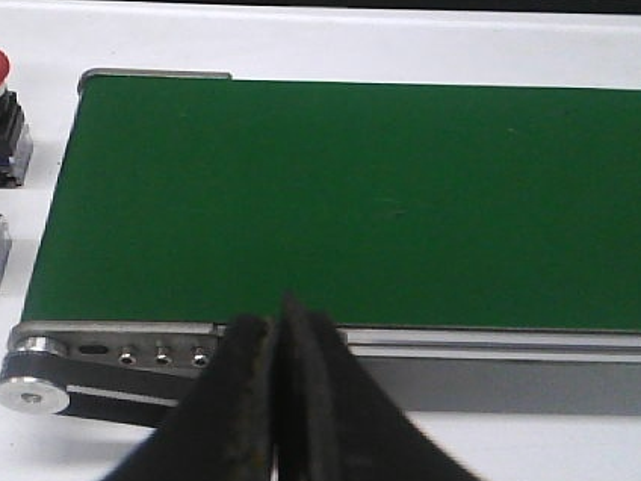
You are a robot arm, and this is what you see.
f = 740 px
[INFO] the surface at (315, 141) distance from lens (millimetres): 360
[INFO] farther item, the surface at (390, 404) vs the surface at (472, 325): surface at (472, 325)
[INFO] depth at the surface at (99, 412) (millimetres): 291
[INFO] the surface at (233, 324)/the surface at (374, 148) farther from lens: surface at (374, 148)
